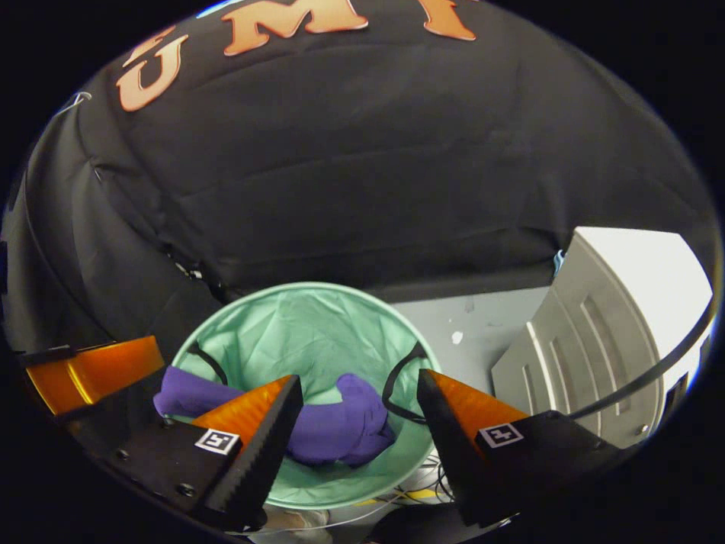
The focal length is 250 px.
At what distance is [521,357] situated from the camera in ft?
1.497

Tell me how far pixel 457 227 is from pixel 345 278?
1.527 ft

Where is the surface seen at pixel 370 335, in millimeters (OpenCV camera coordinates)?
(15, 135, 447)

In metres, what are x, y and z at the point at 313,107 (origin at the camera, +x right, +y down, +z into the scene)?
(-0.116, -0.469, 0.472)

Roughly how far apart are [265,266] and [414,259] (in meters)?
0.547

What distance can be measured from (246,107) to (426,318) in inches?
43.25

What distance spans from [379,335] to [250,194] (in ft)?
1.850

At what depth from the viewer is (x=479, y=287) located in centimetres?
104.1

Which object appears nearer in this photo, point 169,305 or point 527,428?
point 527,428

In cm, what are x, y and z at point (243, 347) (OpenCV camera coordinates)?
(-23.2, 16.8, 41.8)

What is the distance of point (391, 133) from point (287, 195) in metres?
0.355

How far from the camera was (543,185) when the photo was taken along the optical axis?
0.655 metres

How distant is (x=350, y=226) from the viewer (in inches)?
29.99

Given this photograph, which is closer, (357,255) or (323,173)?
(323,173)

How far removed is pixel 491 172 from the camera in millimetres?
639

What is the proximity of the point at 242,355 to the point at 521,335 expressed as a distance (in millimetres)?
618

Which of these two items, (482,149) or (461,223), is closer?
(482,149)

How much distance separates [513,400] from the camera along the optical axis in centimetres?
45.9

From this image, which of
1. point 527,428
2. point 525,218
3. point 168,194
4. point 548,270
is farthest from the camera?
point 548,270

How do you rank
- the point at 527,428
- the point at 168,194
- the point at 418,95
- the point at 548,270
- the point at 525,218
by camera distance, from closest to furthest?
the point at 527,428 < the point at 418,95 < the point at 168,194 < the point at 525,218 < the point at 548,270

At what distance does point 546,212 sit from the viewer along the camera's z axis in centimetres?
74.0

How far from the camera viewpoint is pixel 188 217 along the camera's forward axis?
2.092ft

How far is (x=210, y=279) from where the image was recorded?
2.858 feet
